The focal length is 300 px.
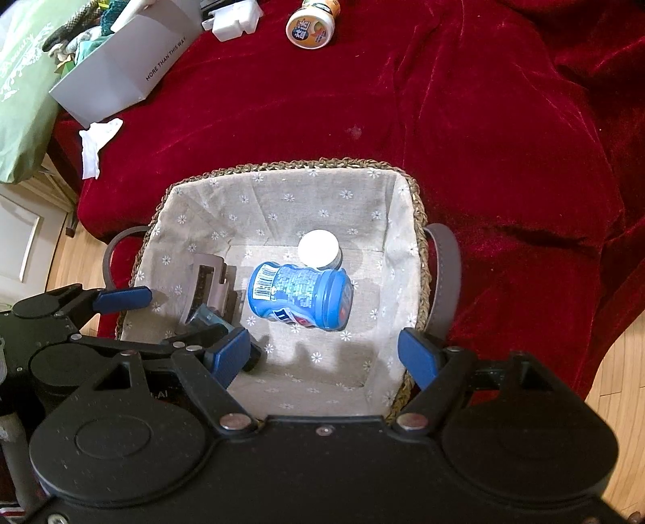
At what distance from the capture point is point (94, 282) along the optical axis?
1114 mm

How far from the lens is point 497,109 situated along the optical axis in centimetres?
19.4

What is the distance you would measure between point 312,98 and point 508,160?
0.591ft

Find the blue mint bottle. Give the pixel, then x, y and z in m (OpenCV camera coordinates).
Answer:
(300, 296), at (-0.020, 0.023, 0.231)

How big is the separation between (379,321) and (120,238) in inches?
9.54

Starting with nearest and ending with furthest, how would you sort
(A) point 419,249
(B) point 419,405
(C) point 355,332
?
(B) point 419,405 < (A) point 419,249 < (C) point 355,332

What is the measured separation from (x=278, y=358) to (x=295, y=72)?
0.974 ft

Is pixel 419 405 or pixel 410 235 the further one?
pixel 410 235

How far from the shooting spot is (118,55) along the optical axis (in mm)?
253

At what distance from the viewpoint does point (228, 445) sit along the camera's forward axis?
0.161 feet

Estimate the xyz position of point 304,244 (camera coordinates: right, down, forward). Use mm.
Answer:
(-19, -19, 268)

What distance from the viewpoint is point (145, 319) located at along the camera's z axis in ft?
0.769

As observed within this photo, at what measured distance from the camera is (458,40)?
0.761 feet

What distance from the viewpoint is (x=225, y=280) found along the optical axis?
1.022ft

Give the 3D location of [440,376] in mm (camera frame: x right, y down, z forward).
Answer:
(32, 31, 75)

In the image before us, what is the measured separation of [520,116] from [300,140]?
19.1cm

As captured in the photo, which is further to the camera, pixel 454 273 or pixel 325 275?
pixel 325 275

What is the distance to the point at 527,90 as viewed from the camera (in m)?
0.188
